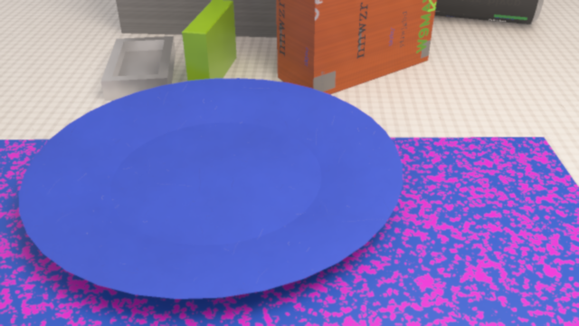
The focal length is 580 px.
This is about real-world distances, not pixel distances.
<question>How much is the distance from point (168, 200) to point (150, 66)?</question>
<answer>7.3 inches.</answer>
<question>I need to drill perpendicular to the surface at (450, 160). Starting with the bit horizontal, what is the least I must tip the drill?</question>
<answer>90 deg.</answer>
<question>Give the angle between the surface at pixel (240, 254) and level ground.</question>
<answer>18 deg.</answer>
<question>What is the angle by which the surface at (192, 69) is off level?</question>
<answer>90 deg.</answer>
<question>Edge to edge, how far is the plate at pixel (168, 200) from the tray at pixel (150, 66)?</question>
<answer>0.5 inches.</answer>
